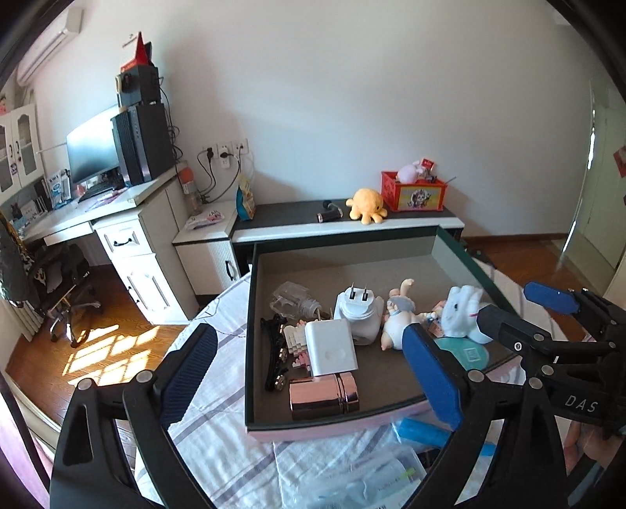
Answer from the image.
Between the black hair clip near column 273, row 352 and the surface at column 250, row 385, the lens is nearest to the surface at column 250, row 385.
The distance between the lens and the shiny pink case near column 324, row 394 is 16.3 centimeters.
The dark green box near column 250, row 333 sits 20.7 centimeters from the camera.
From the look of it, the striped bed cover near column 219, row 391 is 20.3 centimeters from the camera.
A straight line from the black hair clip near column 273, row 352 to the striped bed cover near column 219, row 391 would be 7.1 centimeters long.
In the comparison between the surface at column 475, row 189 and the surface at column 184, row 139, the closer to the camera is the surface at column 184, row 139.
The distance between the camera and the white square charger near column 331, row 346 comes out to 19.8 centimeters.
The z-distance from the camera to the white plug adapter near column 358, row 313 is 22.2 centimeters.
